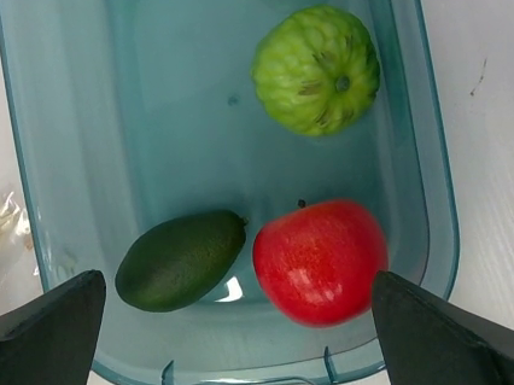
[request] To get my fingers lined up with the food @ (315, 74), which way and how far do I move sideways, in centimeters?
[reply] That's 4.3cm to the right.
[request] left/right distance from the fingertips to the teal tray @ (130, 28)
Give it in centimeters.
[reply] 8.4cm to the left to line up with the teal tray.
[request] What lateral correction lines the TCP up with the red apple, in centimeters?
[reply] Approximately 4.3cm to the right.
